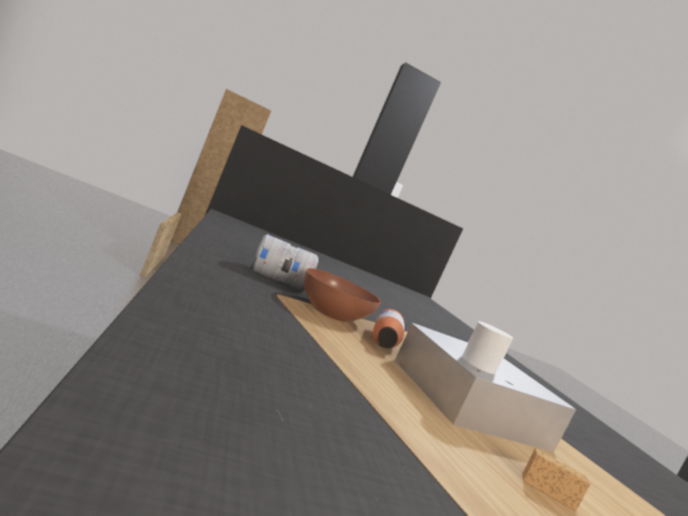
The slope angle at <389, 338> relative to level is 90°.
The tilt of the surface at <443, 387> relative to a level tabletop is 90°.
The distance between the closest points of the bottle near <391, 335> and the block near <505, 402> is 0.8 centimetres.
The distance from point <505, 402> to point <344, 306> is 27.9 centimetres.
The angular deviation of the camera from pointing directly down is 84°.
